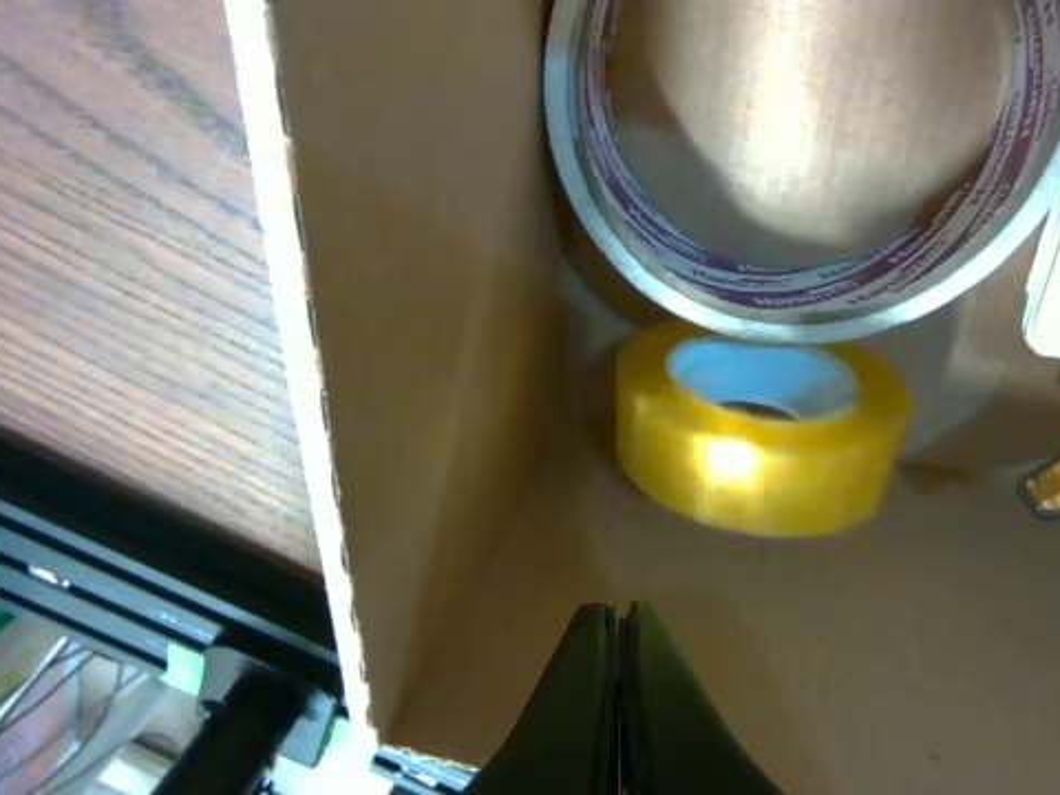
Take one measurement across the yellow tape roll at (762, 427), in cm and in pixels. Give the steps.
Actual span ~ 5.4 cm
Edges: (620, 415), (897, 453)
Span in pixels = sqrt((897 - 620)**2 + (453 - 415)**2) = 280 px
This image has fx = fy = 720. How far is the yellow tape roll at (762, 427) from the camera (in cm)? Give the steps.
Depth = focal length * actual span / span in pixels = 720 * 5.4 / 280 = 13.9 cm
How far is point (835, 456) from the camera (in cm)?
13.0
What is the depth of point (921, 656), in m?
0.124
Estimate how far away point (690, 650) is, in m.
0.121
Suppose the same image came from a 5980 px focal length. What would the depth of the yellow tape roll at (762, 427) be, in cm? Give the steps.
Depth = focal length * actual span / span in pixels = 5980 * 5.4 / 280 = 115.3 cm
